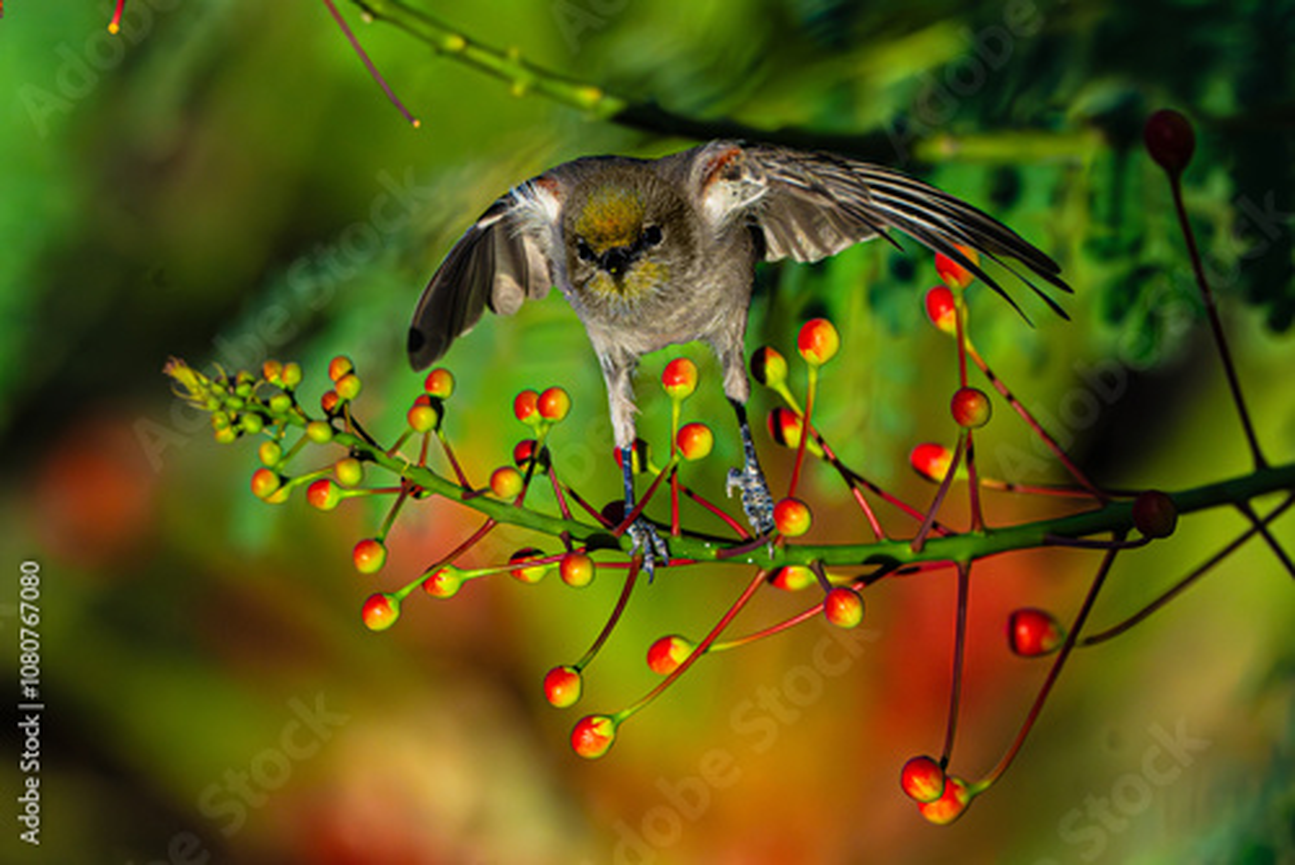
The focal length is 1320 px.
What's the distance from my viewpoint to the small bird, in cm?
Approx. 18.6 cm

